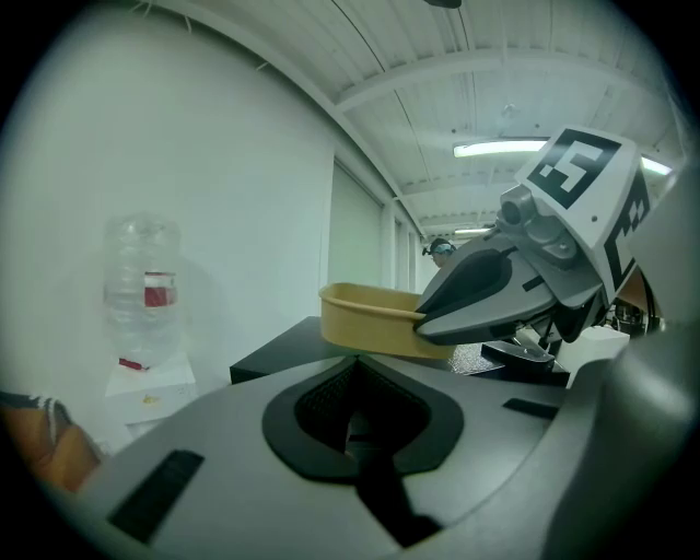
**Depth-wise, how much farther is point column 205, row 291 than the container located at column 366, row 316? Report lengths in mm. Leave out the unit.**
463

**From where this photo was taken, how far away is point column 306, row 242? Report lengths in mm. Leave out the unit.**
1144

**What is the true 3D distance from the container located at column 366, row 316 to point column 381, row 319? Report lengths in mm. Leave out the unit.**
12

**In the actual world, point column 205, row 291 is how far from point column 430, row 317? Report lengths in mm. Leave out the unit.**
870

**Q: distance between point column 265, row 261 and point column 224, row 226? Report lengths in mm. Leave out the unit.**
287

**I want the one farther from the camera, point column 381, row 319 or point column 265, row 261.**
point column 265, row 261

